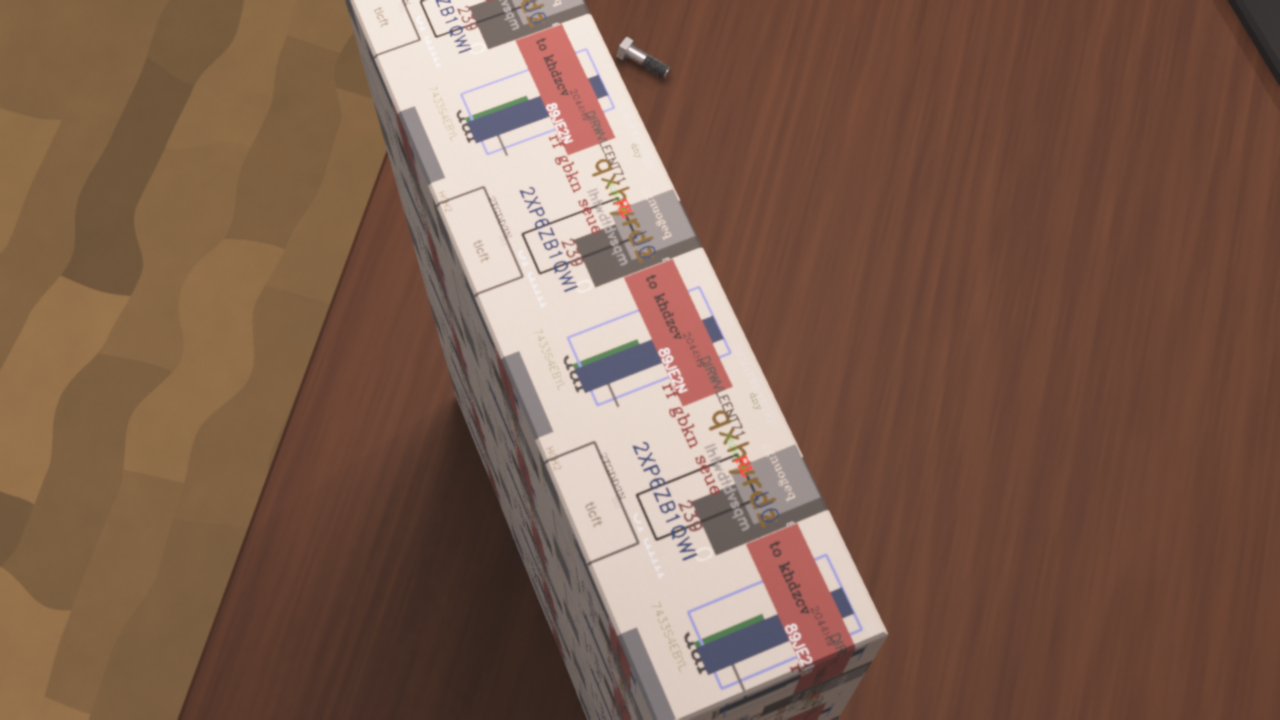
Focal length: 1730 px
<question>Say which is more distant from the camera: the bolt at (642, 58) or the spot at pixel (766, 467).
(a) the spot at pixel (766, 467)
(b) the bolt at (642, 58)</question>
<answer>(b)</answer>
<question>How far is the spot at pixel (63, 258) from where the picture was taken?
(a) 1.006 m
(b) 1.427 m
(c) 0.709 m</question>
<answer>(b)</answer>
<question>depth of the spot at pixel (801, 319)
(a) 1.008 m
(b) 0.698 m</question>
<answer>(b)</answer>
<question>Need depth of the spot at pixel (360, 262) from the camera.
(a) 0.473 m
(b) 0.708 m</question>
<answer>(b)</answer>
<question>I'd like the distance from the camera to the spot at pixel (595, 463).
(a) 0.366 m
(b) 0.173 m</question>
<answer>(a)</answer>
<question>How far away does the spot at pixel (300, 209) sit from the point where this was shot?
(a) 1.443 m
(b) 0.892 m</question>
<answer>(a)</answer>
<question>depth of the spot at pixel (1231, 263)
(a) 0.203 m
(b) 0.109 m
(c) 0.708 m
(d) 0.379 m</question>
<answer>(c)</answer>
